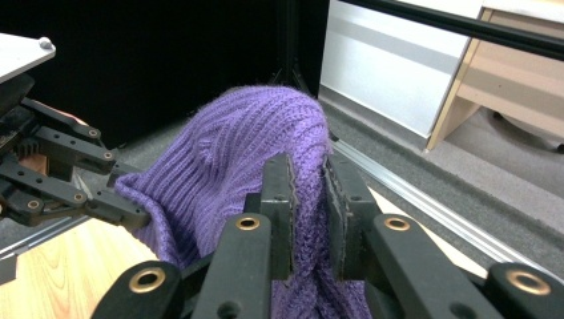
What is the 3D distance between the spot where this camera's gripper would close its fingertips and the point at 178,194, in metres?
0.11

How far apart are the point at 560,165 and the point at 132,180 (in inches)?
69.66

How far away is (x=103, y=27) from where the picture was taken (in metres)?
1.12

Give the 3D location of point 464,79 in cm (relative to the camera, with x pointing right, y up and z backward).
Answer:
(73.8, 32.3, -115.6)

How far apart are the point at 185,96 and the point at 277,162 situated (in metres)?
1.59

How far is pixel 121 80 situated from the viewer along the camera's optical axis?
1.29 meters

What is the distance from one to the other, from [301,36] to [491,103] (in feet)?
2.76

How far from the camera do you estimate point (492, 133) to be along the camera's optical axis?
1.49 m

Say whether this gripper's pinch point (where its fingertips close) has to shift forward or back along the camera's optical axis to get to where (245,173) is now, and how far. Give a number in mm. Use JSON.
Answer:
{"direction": "forward", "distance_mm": 26}

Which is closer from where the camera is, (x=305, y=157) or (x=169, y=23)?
(x=305, y=157)

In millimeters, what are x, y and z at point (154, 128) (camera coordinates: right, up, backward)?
(-679, 166, -1548)

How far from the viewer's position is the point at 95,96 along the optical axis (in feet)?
4.11

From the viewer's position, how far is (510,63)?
1.02m

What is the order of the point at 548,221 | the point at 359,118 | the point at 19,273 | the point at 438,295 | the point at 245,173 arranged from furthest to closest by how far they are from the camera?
1. the point at 359,118
2. the point at 548,221
3. the point at 19,273
4. the point at 245,173
5. the point at 438,295

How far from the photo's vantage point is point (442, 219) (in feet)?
3.67

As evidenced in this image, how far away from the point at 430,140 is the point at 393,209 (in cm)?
105.3

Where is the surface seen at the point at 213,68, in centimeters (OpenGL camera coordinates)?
(-37.0, 49.5, -157.2)

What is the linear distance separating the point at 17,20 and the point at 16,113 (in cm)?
112.5

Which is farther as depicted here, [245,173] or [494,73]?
[494,73]

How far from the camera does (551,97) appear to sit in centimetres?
98.2

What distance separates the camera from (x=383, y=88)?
4.711 ft

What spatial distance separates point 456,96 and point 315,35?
26.24 inches

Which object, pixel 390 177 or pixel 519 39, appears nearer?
pixel 519 39

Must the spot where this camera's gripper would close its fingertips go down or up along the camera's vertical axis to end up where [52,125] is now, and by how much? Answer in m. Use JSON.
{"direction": "up", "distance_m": 0.031}

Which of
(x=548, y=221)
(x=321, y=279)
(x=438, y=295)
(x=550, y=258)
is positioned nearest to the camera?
(x=438, y=295)

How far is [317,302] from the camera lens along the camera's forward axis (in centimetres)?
9.3

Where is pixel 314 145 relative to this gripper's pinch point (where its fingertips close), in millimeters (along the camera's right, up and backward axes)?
(4, 12, -1)
